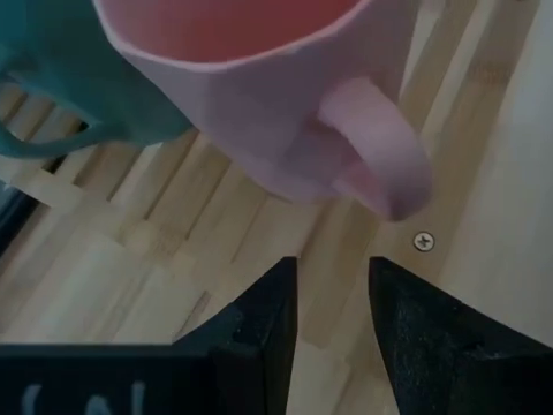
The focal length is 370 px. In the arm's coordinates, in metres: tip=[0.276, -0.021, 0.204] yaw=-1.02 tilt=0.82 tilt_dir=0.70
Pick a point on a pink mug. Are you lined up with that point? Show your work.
Pink mug: at (266, 93)
Going straight down, the gripper lands at: (358, 349)
Error right in the image ~ -0.010 m
Error up in the image ~ 0.027 m
Image right, in the arm's axes = (cos(yaw), sin(yaw)) = (cos(-1.02), sin(-1.02)) = (0.523, -0.852)
Image up, in the arm's axes = (-sin(yaw), cos(yaw)) = (0.852, 0.523)
Move = error right * image right + error up * image up = -0.010 * (0.523, -0.852) + 0.027 * (0.852, 0.523) = (0.018, 0.023) m
New position = tip + move = (0.276, -0.021) + (0.018, 0.023) = (0.294, 0.002) m
Distance to move = sqrt(0.018**2 + 0.023**2) = 0.029 m
Lined up (within 0.02 m)? 0.029 >= 0.02, so no
